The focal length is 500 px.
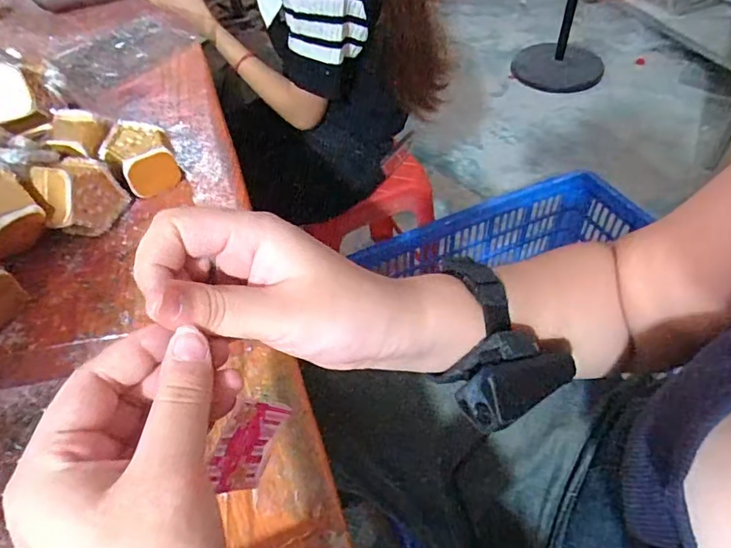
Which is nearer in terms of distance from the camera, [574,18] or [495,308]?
[495,308]

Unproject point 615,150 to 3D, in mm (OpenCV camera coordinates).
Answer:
(886, -438, 1761)

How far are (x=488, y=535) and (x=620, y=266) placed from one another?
25.7 cm

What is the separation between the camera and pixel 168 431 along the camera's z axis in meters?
0.176

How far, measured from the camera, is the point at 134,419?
0.680 feet

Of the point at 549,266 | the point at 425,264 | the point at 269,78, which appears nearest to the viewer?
the point at 549,266

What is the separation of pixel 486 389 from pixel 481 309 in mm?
47

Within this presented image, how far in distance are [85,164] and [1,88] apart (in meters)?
0.111

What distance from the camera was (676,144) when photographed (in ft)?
5.675

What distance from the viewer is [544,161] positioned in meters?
1.781

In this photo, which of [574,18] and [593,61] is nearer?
[593,61]

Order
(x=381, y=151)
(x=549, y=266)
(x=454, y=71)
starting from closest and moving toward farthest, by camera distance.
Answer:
(x=549, y=266) < (x=381, y=151) < (x=454, y=71)

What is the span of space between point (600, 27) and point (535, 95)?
1.677 feet

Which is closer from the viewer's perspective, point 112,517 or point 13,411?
point 112,517

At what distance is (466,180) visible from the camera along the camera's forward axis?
1668 mm

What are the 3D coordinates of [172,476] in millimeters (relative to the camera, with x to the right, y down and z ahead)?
(-64, 67, 165)

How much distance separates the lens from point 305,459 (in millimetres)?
326

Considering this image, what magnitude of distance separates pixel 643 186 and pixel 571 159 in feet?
0.852

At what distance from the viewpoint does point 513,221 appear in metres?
1.060

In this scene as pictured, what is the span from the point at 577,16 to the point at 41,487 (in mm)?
2670

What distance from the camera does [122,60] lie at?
0.708 m

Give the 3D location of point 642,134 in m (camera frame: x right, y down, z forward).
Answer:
(0.990, -0.497, 1.775)

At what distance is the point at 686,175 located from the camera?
1713 mm
